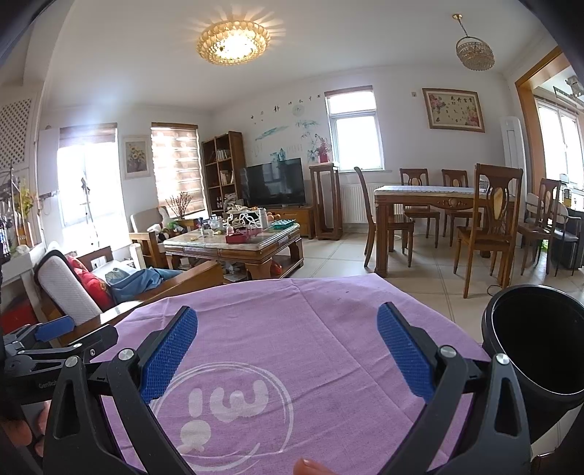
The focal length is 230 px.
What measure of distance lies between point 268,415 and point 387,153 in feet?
11.100

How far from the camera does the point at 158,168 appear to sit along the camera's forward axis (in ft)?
10.707

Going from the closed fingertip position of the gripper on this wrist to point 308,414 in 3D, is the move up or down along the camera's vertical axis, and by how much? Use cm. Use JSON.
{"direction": "down", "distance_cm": 12.0}

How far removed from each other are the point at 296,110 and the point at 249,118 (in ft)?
3.202

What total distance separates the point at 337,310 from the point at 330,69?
3.759m

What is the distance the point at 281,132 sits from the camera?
11.561ft

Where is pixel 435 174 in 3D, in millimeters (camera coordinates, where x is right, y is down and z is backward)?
(2098, -993, -2552)

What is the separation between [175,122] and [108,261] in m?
2.818

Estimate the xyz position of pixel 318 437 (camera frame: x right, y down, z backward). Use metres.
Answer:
(0.027, 0.164, -0.138)

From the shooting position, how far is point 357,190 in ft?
10.316

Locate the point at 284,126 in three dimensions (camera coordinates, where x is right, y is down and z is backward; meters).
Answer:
(-0.036, -2.016, -3.466)

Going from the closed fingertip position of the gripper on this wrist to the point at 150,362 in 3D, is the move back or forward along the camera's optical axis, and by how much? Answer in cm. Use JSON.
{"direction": "back", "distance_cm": 6.5}

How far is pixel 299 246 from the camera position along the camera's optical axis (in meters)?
2.318

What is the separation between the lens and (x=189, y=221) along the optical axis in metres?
3.123

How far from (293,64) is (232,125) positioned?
1.838m

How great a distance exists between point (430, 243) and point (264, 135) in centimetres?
320.1

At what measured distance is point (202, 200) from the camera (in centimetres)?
412.8

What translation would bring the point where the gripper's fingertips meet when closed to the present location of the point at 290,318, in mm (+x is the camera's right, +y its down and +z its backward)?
(4, 74, -196)

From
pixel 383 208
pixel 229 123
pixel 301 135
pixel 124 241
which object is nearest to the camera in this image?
pixel 383 208

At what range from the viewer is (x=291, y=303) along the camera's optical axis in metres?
0.366

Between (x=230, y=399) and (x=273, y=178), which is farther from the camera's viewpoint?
(x=273, y=178)

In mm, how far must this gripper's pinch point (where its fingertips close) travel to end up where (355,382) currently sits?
142

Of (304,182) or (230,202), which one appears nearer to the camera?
(304,182)

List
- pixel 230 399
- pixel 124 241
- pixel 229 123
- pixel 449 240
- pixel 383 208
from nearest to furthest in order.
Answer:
pixel 230 399, pixel 383 208, pixel 449 240, pixel 124 241, pixel 229 123

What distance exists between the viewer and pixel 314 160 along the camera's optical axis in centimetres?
340.3

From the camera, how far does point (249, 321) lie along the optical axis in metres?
0.328
